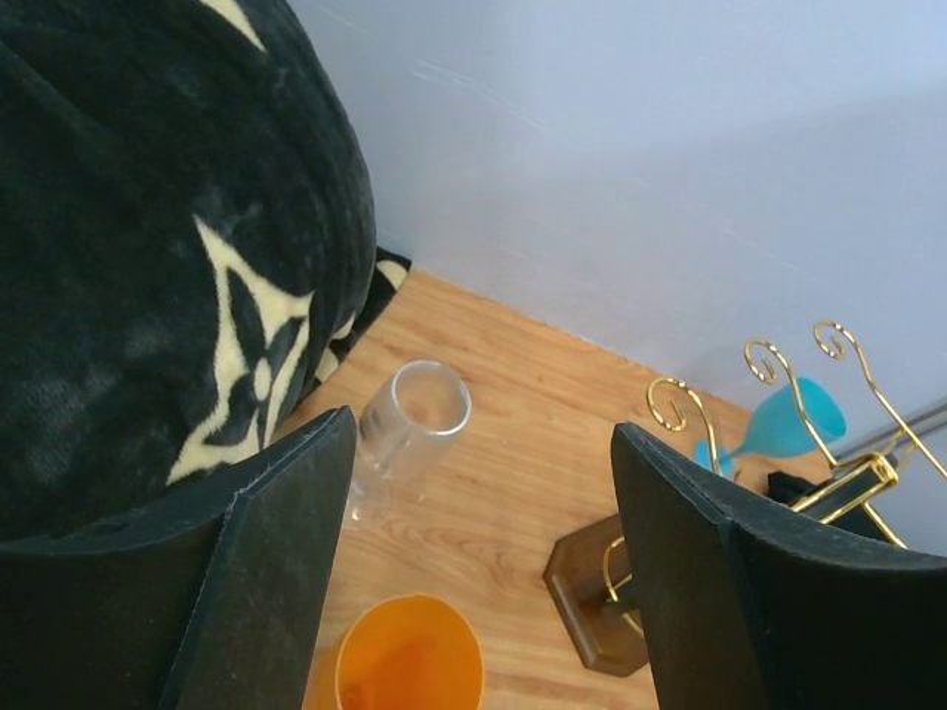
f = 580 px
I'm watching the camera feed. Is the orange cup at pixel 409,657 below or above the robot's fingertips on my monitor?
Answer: below
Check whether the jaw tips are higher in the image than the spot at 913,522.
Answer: yes
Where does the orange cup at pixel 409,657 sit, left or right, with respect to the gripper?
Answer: left
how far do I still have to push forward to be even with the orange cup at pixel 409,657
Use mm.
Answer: 9 mm
